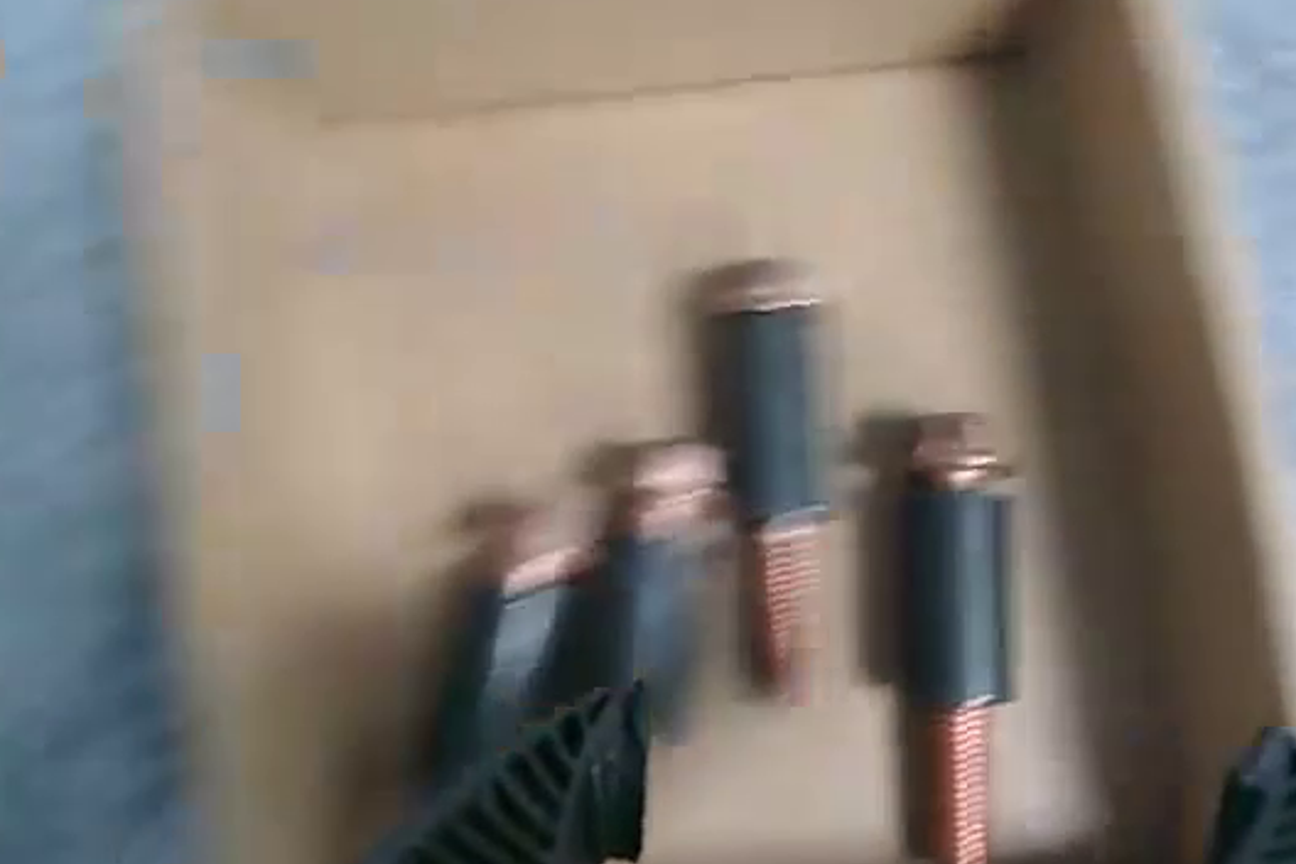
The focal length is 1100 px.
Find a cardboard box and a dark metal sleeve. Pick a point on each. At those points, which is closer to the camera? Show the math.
Cardboard box: pixel (447, 168), depth ≈ 21.0 cm
Dark metal sleeve: pixel (953, 590), depth ≈ 18.8 cm
Comparison: 18.8 < 21.0
Closer: dark metal sleeve
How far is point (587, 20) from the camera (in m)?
0.19
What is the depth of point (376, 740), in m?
0.19
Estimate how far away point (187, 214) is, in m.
0.17
